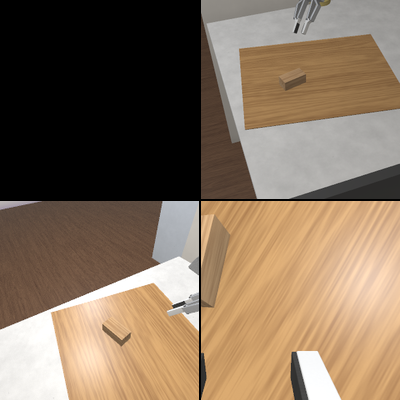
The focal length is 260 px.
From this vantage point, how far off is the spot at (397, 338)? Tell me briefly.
The spot at (397, 338) sits about 19.4 centimeters away.

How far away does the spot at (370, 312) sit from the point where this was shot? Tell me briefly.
Depth: 20.3 centimeters.

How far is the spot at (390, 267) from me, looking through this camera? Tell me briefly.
The depth is 21.3 centimeters.

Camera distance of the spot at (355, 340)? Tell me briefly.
19.8 centimeters or so.

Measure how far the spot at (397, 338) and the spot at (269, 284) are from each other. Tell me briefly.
Somewhere around 10.6 centimeters.

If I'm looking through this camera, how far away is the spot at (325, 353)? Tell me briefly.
The camera is 19.9 centimeters from the spot at (325, 353).

